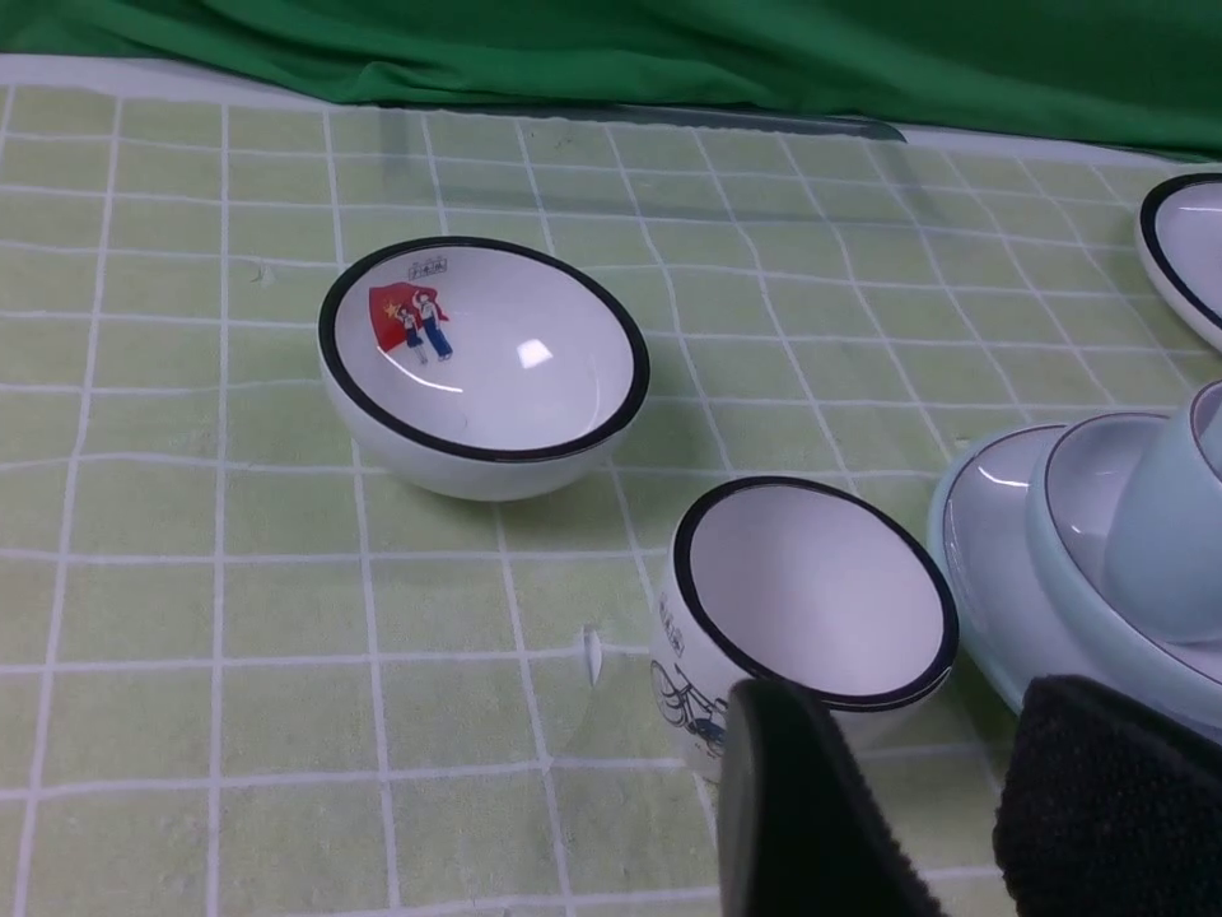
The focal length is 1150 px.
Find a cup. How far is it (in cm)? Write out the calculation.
Pixel: (805, 600)
Opposite edges: (652, 647), (944, 579)
Size in the image = √((944 − 652)² + (647 − 579)²) = 300 px
Real size ≈ 8.0 cm
Distance from the camera = focal length × real size / size in the image = 1150 × 8.0 / 300 = 30.7 cm
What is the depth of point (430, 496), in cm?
40.0
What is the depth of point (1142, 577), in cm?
36.7
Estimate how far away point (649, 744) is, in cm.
35.0
